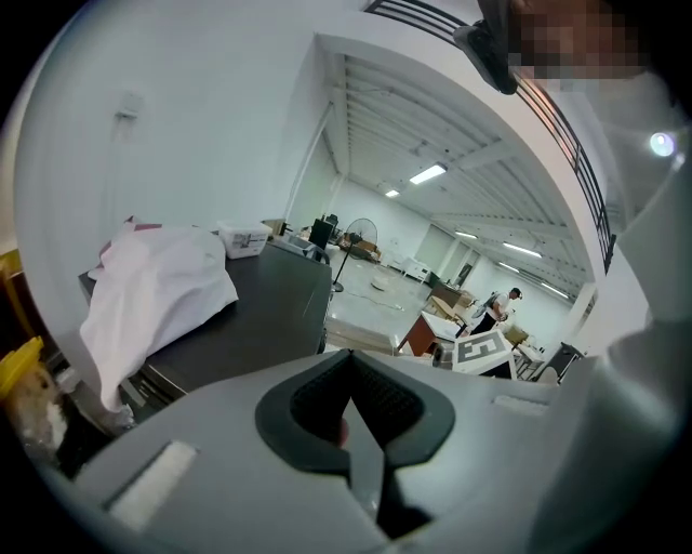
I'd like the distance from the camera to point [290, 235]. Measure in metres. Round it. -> Approx. 2.14 metres
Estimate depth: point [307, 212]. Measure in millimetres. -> Approx. 3657 millimetres
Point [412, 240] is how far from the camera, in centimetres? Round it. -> Approx. 484 centimetres
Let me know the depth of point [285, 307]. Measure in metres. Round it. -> Approx. 0.34 metres
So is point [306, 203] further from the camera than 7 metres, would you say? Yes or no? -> No
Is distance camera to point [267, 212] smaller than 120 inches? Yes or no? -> Yes
